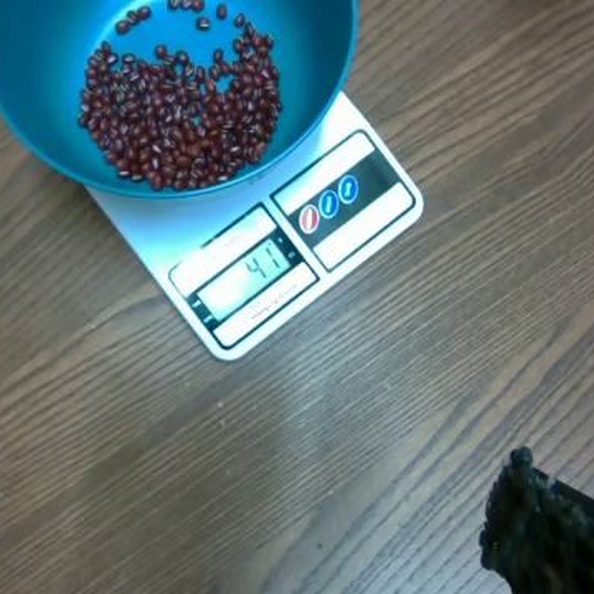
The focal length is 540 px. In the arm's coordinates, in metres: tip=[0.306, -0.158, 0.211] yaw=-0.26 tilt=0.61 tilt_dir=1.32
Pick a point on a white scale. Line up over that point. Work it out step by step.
White scale: at (248, 248)
Spot straight below the gripper: (245, 415)
Gap right in the image ≈ 0.002 m
Gap up in the image ≈ 0.094 m
Image right, in the arm's axes = (cos(yaw), sin(yaw)) = (cos(-0.26), sin(-0.26)) = (0.966, -0.257)
Image up, in the arm's axes = (-sin(yaw), cos(yaw)) = (0.257, 0.966)
Move = gap right · image right + gap up · image up = 0.002 · (0.966, -0.257) + 0.094 · (0.257, 0.966) = (0.026, 0.090) m
New position = tip + move = (0.306, -0.158) + (0.026, 0.090) = (0.332, -0.068) m
Length of the move = √(0.026² + 0.090²) = 0.094 m
Lined up before moving (within 0.02 m)? 0.094 ≥ 0.02, so no
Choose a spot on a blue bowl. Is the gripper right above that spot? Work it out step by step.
Blue bowl: at (42, 35)
Spot straight below the gripper: (245, 415)
Gap right in the image ≈ -0.104 m
Gap up in the image ≈ 0.193 m
Image right, in the arm's axes = (cos(yaw), sin(yaw)) = (cos(-0.26), sin(-0.26)) = (0.966, -0.257)
Image up, in the arm's axes = (-sin(yaw), cos(yaw)) = (0.257, 0.966)
Move = gap right · image right + gap up · image up = -0.104 · (0.966, -0.257) + 0.193 · (0.257, 0.966) = (-0.051, 0.213) m
New position = tip + move = (0.306, -0.158) + (-0.051, 0.213) = (0.255, 0.055) m
Length of the move = √((-0.051)² + 0.213²) = 0.219 m
Lined up (within 0.02 m)? 0.219 ≥ 0.02, so no
